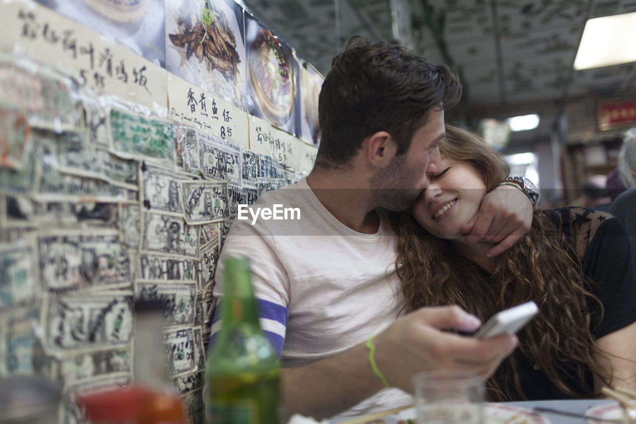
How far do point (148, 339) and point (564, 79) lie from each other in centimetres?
780

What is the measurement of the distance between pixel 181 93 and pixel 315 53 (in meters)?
1.28

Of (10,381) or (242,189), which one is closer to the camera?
(10,381)

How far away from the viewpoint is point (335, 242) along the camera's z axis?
1.39m

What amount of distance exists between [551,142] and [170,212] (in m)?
11.9

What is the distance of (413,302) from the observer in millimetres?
1419

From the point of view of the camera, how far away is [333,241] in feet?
4.55

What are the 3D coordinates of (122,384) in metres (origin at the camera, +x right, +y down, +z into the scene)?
(-0.38, 0.34, 0.89)

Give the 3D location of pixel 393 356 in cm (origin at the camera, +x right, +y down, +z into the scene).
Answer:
(15, 28, 89)

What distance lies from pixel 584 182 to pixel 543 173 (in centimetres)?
369

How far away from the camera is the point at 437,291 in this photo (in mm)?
1438

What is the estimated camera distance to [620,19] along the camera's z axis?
4738 mm

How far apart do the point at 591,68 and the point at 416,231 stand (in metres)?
6.35

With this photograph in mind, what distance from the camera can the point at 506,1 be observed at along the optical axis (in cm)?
459

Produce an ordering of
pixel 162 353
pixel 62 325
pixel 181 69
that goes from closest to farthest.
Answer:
1. pixel 162 353
2. pixel 62 325
3. pixel 181 69

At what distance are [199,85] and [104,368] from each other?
0.75 m

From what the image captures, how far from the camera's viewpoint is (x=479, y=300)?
1.51m

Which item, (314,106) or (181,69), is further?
(314,106)

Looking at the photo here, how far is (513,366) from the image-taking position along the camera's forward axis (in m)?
1.40

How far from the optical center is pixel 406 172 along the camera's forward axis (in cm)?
143

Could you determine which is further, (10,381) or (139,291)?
(139,291)

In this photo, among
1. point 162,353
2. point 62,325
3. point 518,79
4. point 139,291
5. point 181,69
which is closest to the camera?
point 162,353

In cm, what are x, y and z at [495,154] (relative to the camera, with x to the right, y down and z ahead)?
(63, -20, 163)
